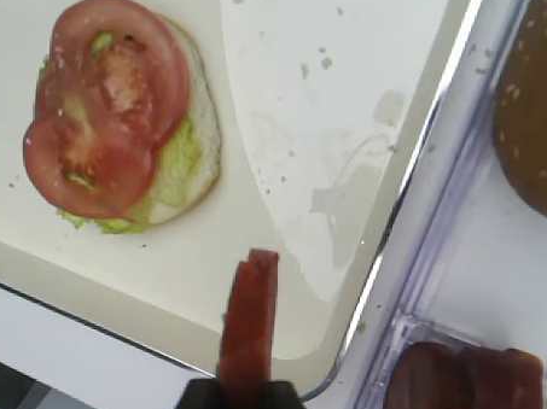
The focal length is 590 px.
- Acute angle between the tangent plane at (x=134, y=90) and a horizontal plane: 5 deg
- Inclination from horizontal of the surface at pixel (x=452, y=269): 0 deg
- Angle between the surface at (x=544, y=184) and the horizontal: 62 deg
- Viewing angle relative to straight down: 18 deg
